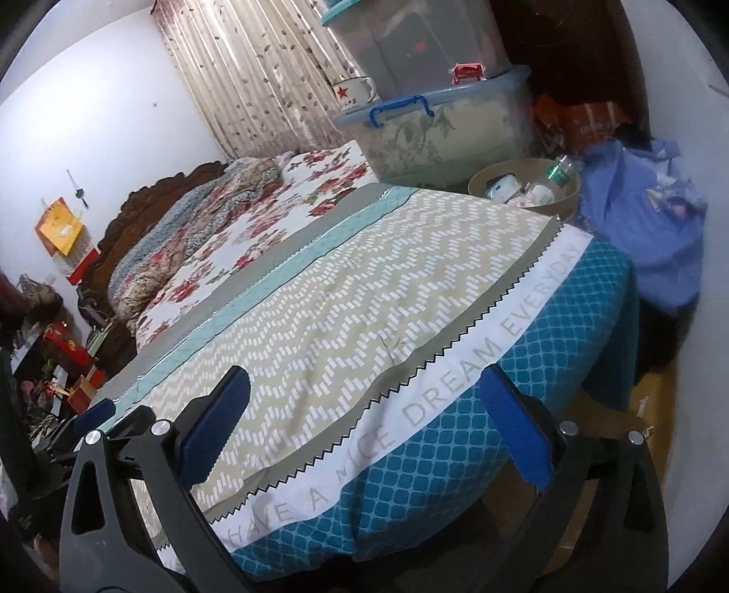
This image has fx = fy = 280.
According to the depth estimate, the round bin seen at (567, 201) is 0.331 m from the camera.
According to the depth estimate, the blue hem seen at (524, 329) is 0.212 m from the camera.
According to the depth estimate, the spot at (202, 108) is 1.829 m from the camera.
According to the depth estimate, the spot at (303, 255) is 0.505 m from the camera.
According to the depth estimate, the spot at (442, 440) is 0.176 m from the camera.
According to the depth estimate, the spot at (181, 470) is 0.054 m from the camera.
